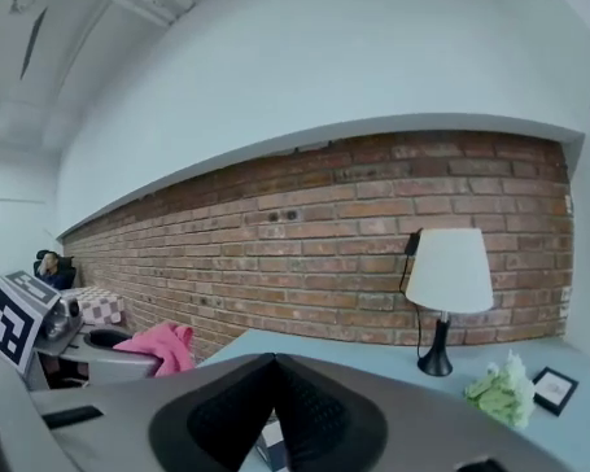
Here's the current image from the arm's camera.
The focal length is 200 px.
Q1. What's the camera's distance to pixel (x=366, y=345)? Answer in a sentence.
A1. Pixel (x=366, y=345) sits 0.564 metres from the camera.

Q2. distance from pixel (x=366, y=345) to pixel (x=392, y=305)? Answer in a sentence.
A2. distance from pixel (x=366, y=345) to pixel (x=392, y=305) is roughly 0.156 metres

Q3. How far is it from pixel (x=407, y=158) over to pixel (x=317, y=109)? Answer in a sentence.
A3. Pixel (x=317, y=109) lies at a distance from pixel (x=407, y=158) of about 0.312 metres.

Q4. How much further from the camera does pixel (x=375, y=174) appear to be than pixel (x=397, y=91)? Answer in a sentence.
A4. Measured from the camera, pixel (x=375, y=174) sits behind pixel (x=397, y=91) by 0.150 metres.

